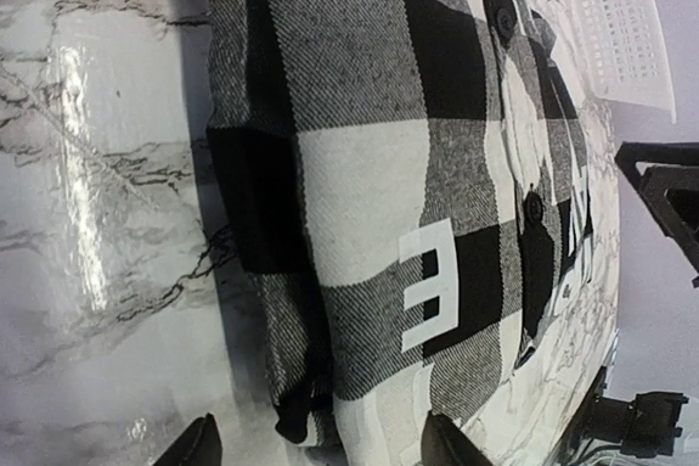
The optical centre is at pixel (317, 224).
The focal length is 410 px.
Could you work out the 3D offset from the gripper's fingertips to the dark button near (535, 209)? Three numbers please, in metres, along the camera axes: x right, y up, z forward.
0.082, 0.059, 0.049
